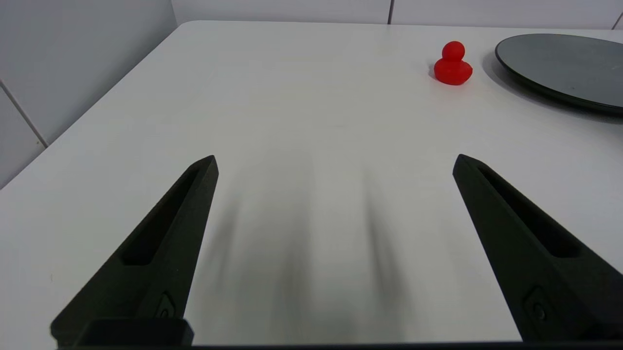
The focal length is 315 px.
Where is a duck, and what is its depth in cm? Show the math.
Location: (452, 66)
Edge pixels: (445, 83), (464, 47)
Apparent size = √((464 − 445)² + (83 − 47)²) = 41 px
True size ≈ 4.7 cm
Depth = focal length × true size ÷ apparent size = 315 × 4.7 ÷ 41 = 36.1 cm
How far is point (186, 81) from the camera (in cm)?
39.3
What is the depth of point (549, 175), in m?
0.270
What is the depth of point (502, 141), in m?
0.306
